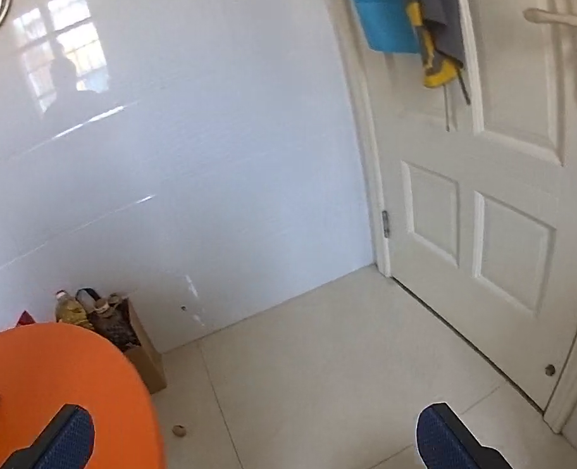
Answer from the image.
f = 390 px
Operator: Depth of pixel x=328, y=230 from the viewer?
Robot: 58.9 in
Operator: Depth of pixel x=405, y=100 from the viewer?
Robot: 41.6 in
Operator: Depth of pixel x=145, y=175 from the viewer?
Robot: 45.4 in
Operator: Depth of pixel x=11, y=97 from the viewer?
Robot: 35.0 in
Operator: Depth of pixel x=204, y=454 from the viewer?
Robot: 38.2 in
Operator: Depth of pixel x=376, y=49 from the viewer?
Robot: 36.9 in
